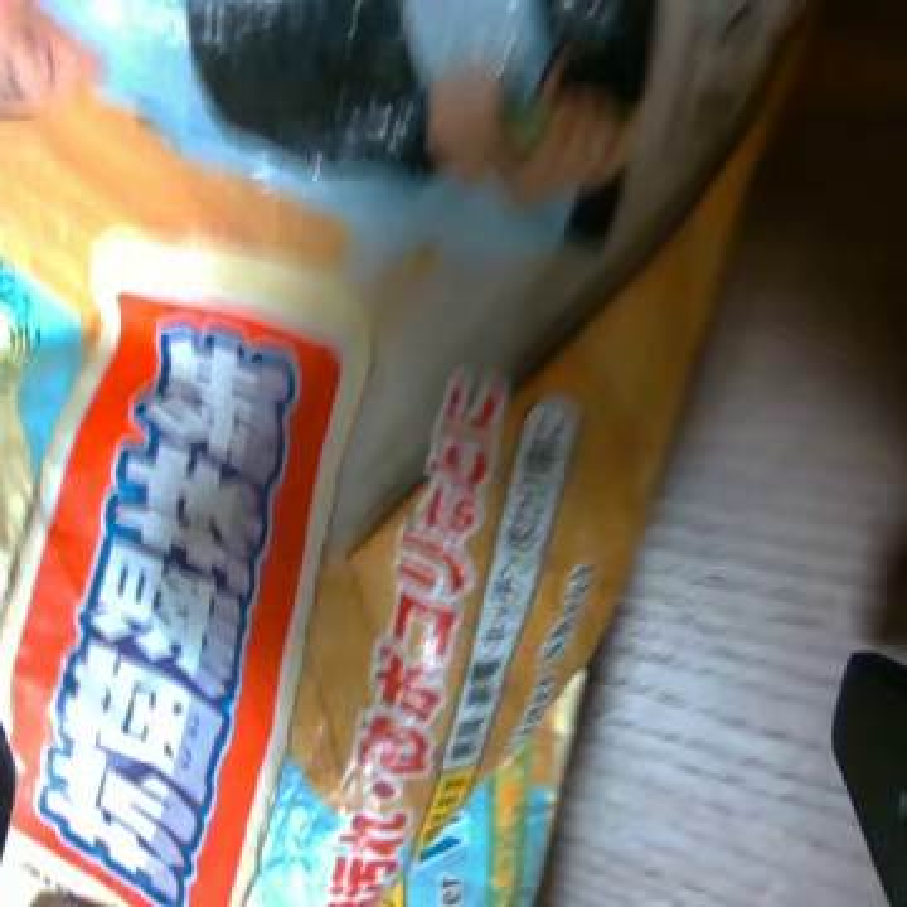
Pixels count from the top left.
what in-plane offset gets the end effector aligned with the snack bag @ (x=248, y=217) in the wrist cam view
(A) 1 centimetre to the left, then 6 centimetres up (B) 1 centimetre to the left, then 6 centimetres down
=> A
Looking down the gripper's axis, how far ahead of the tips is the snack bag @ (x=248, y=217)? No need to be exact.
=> 1 centimetre
